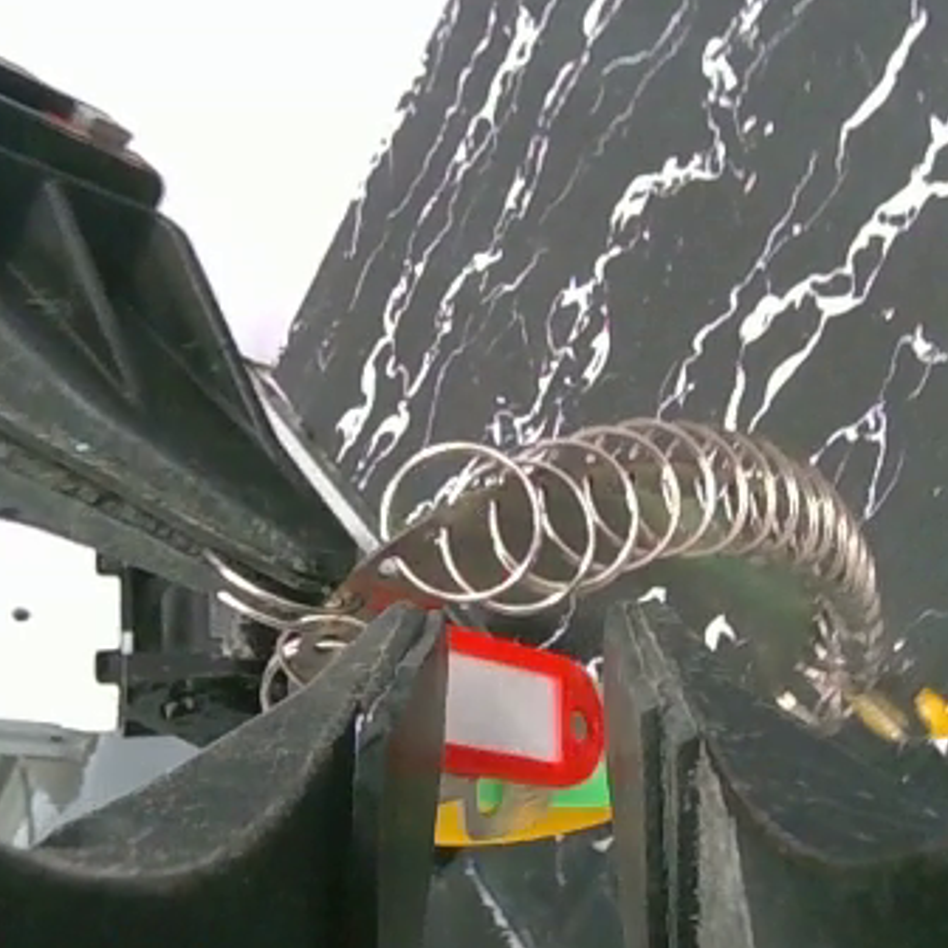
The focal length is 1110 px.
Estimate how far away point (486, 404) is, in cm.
55.5
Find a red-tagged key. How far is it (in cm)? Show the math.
Position in the image: (526, 709)
Endpoints: (521, 782), (528, 647)
Apparent size = sqrt((528 - 521)^2 + (782 - 647)^2) = 135 px
Actual size: about 2.1 cm
Distance = focal length * actual size / apparent size = 1110 * 2.1 / 135 = 17.3 cm
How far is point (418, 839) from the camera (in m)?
0.12
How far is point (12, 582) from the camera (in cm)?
43.4
